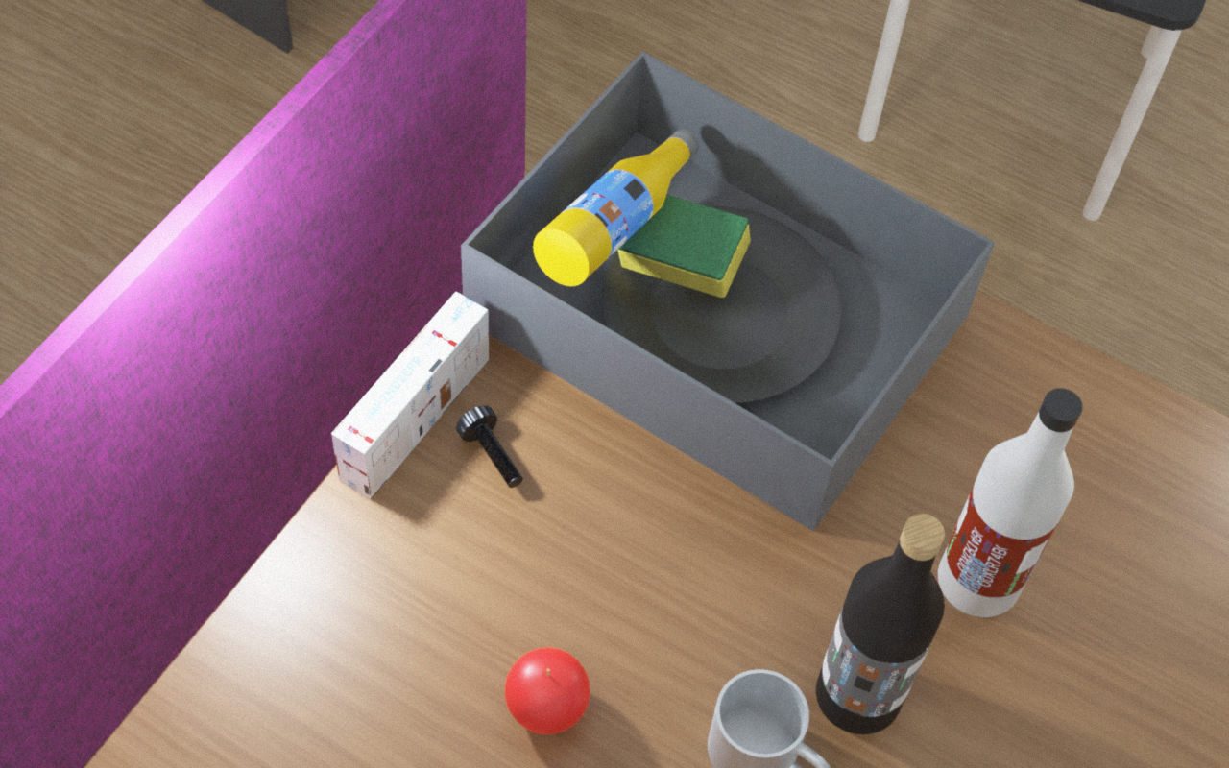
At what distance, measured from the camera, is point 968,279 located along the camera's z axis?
5.608 ft

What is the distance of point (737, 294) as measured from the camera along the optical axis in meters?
1.82

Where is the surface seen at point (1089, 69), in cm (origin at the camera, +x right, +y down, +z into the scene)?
(80.0, -53.0, 310.7)

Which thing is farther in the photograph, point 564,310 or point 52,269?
point 52,269

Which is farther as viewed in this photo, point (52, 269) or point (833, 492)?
point (52, 269)

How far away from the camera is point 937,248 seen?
70.10 inches

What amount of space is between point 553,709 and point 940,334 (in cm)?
52.2

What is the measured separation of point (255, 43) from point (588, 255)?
155.6 centimetres

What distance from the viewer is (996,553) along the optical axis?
1556 mm

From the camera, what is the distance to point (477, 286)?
173.7 cm

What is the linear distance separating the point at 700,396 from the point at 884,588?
300 millimetres

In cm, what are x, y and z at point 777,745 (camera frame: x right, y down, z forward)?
(13.9, 30.9, 157.5)

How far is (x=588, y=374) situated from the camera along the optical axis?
5.686ft

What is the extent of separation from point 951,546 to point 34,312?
5.356 ft

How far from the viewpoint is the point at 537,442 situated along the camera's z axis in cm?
173.0

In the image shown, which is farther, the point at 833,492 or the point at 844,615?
the point at 833,492

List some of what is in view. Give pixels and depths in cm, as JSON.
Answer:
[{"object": "plate", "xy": [739, 327], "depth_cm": 180.3}]

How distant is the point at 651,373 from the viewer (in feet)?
5.45
